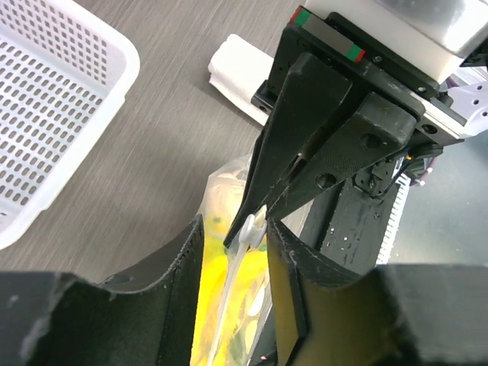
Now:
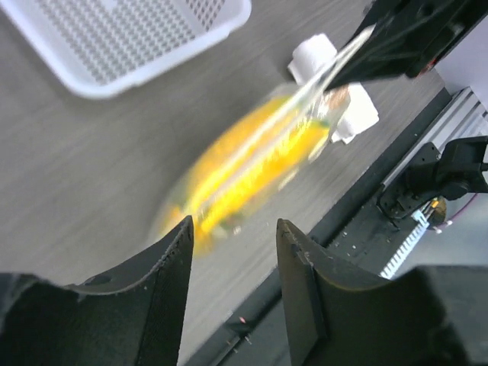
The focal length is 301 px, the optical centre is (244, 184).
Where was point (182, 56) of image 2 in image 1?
[82, 151]
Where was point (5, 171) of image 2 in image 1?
out of view
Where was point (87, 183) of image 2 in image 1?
hidden
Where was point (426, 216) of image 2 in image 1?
[405, 171]
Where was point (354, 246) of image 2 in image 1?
[345, 238]
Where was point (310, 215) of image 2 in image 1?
[291, 228]
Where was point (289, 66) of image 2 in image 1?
[211, 82]
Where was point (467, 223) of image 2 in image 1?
[446, 159]
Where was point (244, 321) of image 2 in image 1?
[265, 358]
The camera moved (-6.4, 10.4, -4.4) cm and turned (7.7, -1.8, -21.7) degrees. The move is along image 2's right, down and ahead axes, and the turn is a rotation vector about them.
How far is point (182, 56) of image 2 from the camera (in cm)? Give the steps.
Same point in image 1: (82, 151)
Lens distortion: small
With the camera's turn undone = (82, 151) rotated by (-7.7, 1.8, 21.7) degrees = (112, 137)
Shift in y = 137 − 56 = 81 px
Pixels from centre = 137 − 184 = -47 px
Depth = (focal length × move down − pixels from centre × move ahead) ÷ shift = (301 × 10.4 − (-47) × (-4.4)) ÷ 81 = (3130.4 − 206.8) ÷ 81 = 2923.6 ÷ 81 = 36.1 cm
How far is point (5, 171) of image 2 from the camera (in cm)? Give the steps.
Same point in image 1: out of view, so can't triangulate
Estimated depth ≈ 36.6 cm
